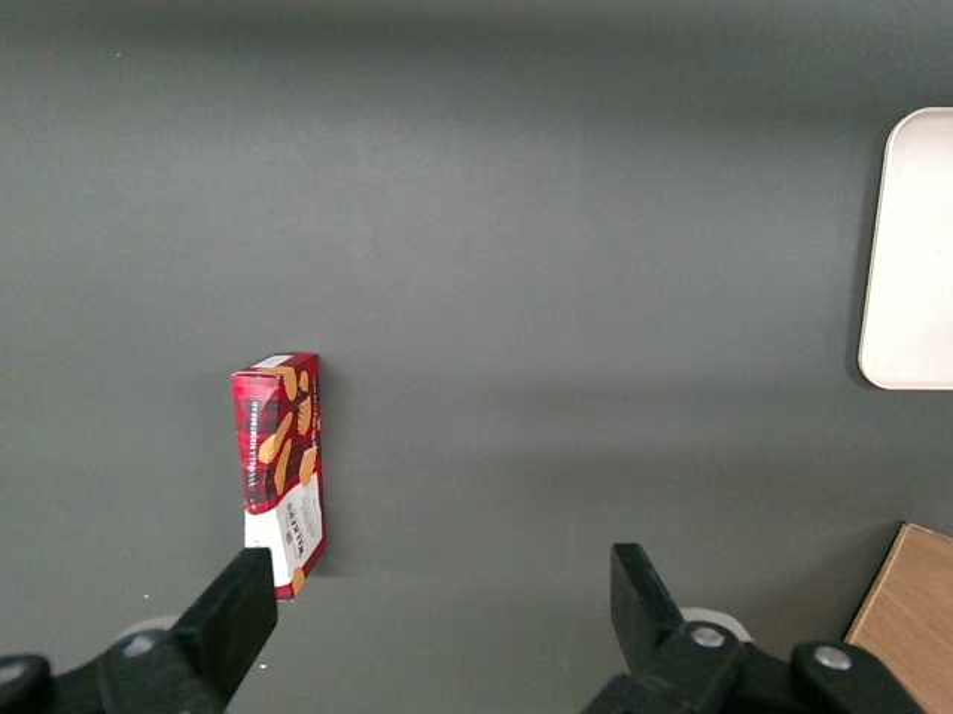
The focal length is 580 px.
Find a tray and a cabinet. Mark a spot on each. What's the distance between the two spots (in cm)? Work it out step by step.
Tray: pixel (907, 255), depth ≈ 54.3 cm
Cabinet: pixel (907, 618), depth ≈ 54.2 cm
Difference in the image plane ≈ 34.3 cm
Depth difference = 54.3 − 54.2 = 0.1 cm
Distance = √(difference in the image plane² + depth difference²) = √(34.3² + 0.1²) = 34.3 cm
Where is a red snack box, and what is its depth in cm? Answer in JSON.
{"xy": [282, 449], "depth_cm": 48.4}
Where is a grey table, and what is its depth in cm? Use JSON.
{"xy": [566, 267], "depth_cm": 54.1}
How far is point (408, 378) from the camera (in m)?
0.556
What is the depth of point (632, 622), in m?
0.119
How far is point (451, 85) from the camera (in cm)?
51.4
